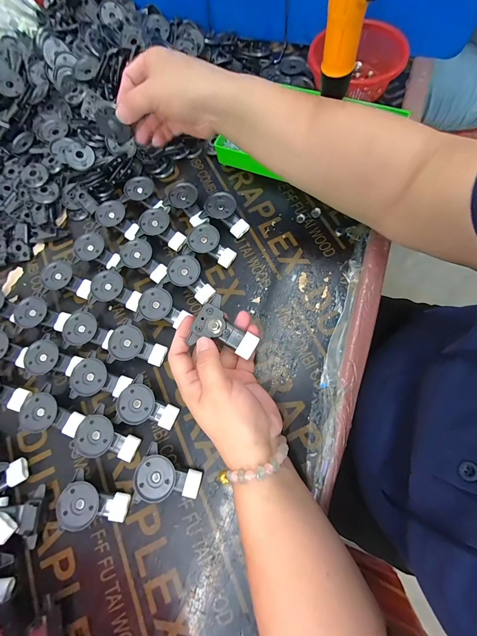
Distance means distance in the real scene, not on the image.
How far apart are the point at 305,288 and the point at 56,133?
445mm

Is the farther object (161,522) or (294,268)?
(294,268)

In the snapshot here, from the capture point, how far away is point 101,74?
418mm

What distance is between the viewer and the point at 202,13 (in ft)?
1.724

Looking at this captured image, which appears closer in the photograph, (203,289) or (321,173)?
(321,173)

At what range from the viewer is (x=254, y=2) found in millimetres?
467

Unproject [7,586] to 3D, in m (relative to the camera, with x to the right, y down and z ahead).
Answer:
(-0.234, 0.272, 0.280)

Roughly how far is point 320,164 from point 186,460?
35.9 cm

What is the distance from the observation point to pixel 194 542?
0.290m

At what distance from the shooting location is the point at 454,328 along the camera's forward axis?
0.296 metres

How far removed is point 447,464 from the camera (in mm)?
200

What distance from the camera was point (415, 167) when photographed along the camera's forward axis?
25.9cm

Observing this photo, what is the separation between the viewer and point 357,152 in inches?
10.77

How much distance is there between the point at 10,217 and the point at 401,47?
0.661m

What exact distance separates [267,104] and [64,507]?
454 mm

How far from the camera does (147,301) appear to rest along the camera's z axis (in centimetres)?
35.3

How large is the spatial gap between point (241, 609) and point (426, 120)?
1.028 metres

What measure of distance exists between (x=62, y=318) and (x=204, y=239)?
21.9cm

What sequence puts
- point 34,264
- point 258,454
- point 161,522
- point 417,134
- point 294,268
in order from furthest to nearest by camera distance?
point 34,264
point 294,268
point 161,522
point 417,134
point 258,454

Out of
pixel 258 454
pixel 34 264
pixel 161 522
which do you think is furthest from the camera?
pixel 34 264

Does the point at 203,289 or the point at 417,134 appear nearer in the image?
the point at 417,134

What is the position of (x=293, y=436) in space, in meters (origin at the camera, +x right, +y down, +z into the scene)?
(0.063, 0.135, 0.315)

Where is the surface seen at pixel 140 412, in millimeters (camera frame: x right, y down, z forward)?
(-111, 107, 312)
